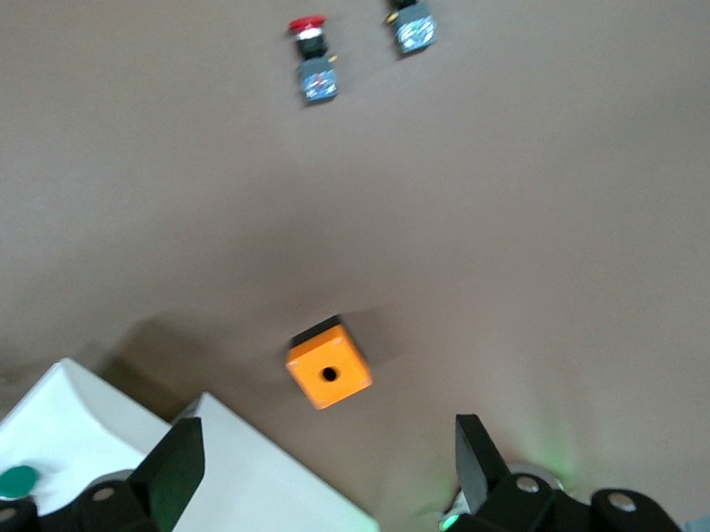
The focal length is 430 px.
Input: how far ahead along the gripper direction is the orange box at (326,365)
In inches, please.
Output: 13.3 inches
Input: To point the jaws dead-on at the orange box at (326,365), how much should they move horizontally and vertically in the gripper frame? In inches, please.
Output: left 0.9 inches / down 3.8 inches
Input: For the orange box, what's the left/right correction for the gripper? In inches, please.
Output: left 0.9 inches
